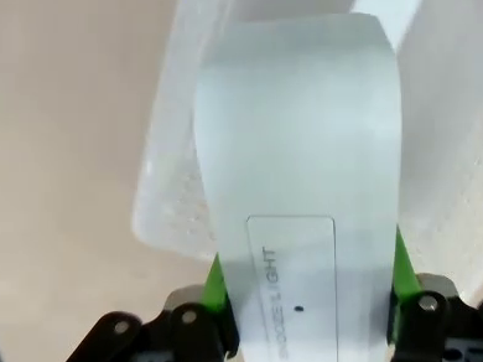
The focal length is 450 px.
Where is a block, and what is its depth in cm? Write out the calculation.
Pixel: (299, 149)
Opposite edges: (208, 208), (398, 208)
Apparent size = 398 - 208 = 190 px
Actual size ≈ 4.6 cm
Depth = focal length * actual size / apparent size = 450 * 4.6 / 190 = 10.9 cm
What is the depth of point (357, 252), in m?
0.11
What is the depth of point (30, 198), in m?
0.33
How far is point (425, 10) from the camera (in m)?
0.26
